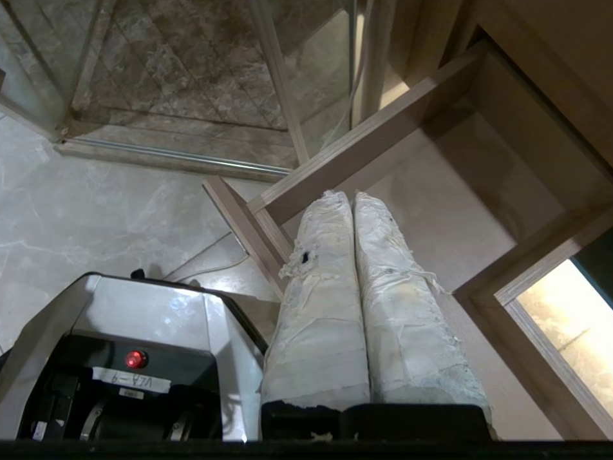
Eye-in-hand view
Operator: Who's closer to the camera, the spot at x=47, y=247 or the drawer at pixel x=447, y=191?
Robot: drawer at pixel x=447, y=191
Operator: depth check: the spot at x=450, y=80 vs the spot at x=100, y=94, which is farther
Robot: spot at x=100, y=94
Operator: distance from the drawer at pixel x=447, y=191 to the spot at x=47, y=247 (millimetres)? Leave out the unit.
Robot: 853
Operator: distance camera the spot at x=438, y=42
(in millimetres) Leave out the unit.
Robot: 570
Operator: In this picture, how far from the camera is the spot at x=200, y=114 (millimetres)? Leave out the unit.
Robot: 943
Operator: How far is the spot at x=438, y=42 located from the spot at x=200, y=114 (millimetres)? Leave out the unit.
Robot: 562
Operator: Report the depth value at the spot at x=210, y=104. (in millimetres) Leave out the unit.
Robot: 946
